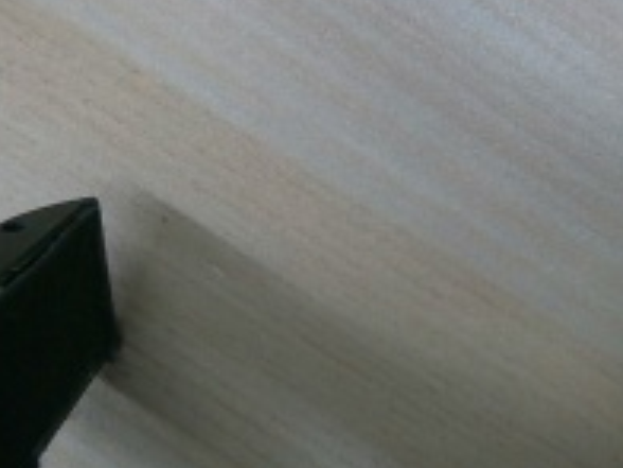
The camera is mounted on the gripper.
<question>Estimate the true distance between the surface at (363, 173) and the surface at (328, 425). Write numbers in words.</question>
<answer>four centimetres</answer>
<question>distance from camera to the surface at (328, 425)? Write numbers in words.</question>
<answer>ten centimetres</answer>
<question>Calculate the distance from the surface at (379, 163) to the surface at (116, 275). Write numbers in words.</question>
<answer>four centimetres</answer>
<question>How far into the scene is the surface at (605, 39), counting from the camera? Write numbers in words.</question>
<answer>ten centimetres</answer>
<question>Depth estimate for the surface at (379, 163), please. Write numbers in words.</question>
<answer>ten centimetres</answer>
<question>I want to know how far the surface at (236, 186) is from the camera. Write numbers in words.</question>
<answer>ten centimetres</answer>
